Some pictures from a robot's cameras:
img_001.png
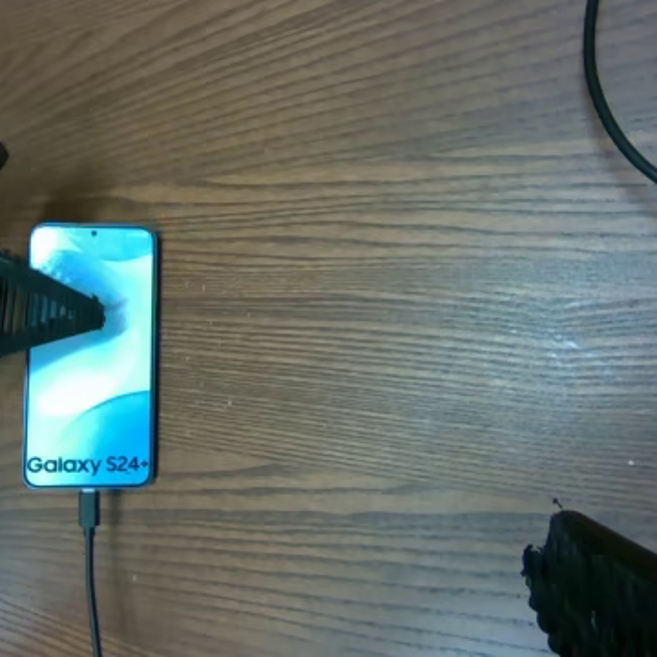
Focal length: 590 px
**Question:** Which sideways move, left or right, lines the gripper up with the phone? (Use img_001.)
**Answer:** Left

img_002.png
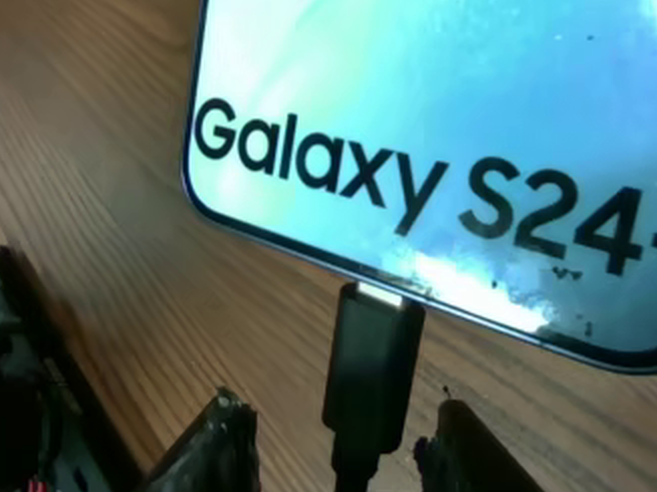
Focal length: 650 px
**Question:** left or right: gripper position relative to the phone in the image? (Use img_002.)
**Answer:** Left

